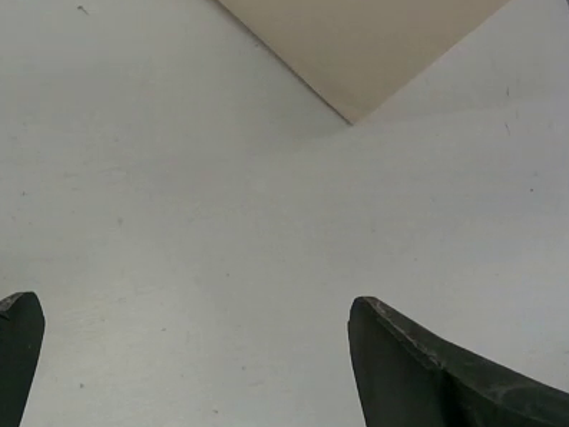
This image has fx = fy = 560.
**am i right that the spot at pixel [472, 131] is further from camera than the spot at pixel [258, 341]
Write 1 for yes and 0 for no.**
1

**Can you tell how far the spot at pixel [477, 308] is from the camera in cm?**
51.9

**does the spot at pixel [237, 386] exceed 90 cm in distance from the camera
Write 1 for yes and 0 for no.**
0

**What is the depth separation between the spot at pixel [2, 351] and the spot at pixel [222, 78], the farther of the two in cm?**
36.3

